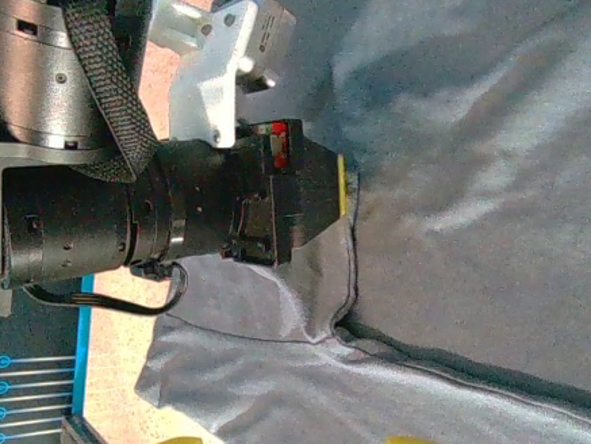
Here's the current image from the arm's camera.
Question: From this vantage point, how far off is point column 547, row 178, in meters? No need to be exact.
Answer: roughly 0.24 metres

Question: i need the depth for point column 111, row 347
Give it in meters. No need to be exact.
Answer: roughly 0.63 metres

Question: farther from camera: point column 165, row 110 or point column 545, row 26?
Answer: point column 165, row 110

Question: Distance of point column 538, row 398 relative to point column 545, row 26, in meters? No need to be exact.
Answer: roughly 0.17 metres

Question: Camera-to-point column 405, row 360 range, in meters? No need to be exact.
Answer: roughly 0.29 metres

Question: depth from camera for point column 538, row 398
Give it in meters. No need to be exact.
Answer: roughly 0.23 metres

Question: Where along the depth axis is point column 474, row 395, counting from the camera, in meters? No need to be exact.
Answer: roughly 0.25 metres

